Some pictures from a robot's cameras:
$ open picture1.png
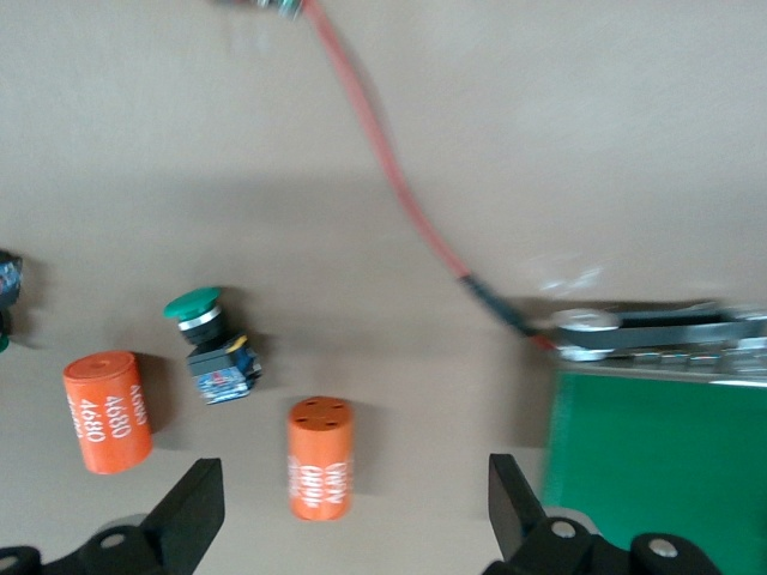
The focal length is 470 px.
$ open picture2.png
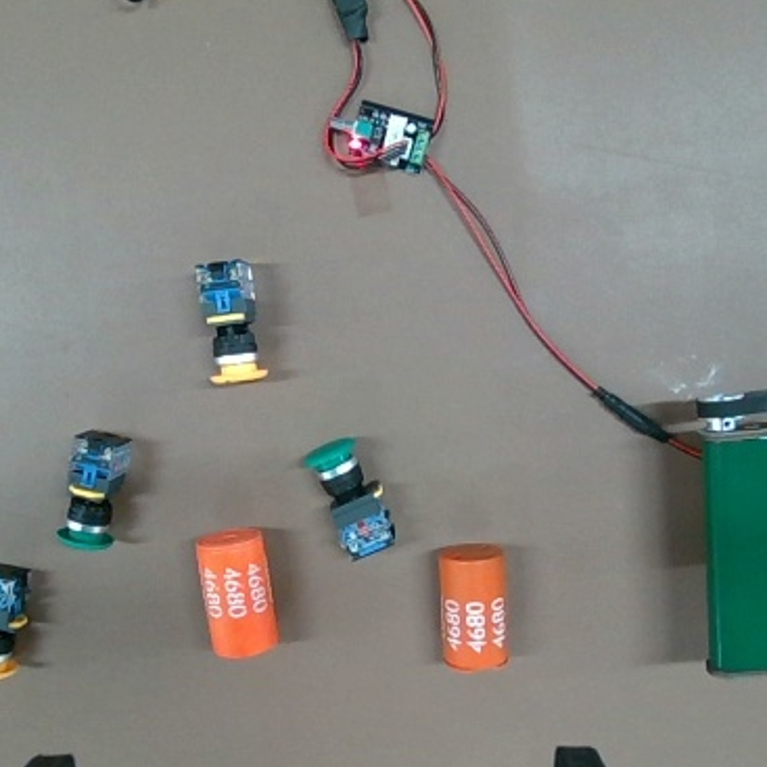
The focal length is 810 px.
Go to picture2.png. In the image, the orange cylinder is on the left.
